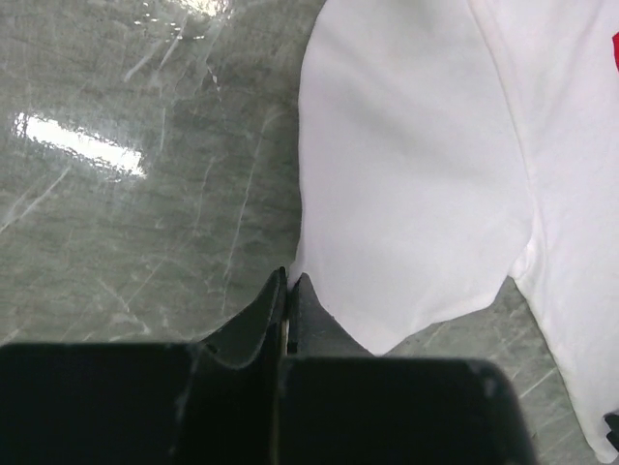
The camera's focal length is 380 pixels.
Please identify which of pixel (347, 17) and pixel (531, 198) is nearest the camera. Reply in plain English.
For pixel (347, 17) versus pixel (531, 198), closer to the camera is pixel (347, 17).
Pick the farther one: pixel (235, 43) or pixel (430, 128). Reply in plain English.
As for pixel (235, 43) and pixel (430, 128), the farther away is pixel (430, 128).
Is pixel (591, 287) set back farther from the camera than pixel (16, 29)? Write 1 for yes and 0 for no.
1
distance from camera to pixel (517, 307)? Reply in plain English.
Pixel (517, 307) has a depth from the camera of 308 mm.
